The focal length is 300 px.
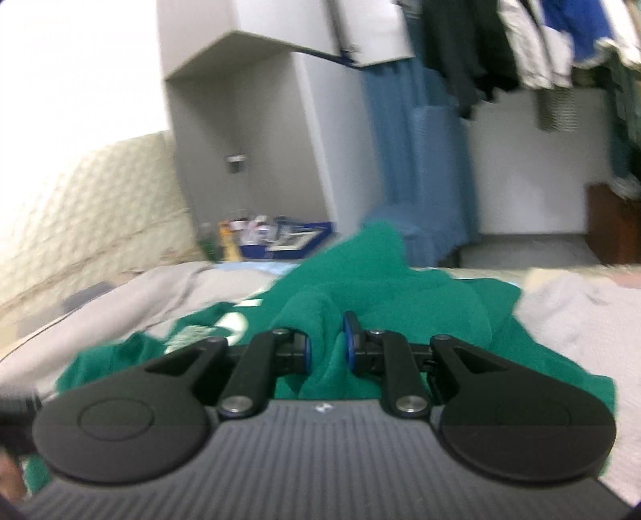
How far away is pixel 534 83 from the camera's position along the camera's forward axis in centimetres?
99.1

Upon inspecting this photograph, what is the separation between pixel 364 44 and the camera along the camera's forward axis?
1.708 metres

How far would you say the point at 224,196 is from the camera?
1394 mm

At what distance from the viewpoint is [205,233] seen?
4.211ft

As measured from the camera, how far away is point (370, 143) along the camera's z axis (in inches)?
75.72

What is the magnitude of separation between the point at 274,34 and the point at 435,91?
1202 mm

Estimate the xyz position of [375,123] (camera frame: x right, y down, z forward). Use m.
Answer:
(0.370, -0.926, 1.953)

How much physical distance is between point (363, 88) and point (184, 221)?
153.6 centimetres

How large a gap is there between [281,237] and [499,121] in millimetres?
1673

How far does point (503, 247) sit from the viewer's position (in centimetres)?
188.0

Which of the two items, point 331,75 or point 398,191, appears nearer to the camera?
point 331,75

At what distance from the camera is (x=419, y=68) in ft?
5.347

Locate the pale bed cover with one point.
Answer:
(581, 320)

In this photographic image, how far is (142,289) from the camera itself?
0.606m

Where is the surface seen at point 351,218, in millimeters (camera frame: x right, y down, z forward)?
(152, -182, 1571)

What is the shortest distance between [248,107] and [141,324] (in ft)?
3.931

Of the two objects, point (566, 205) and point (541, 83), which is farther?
point (566, 205)
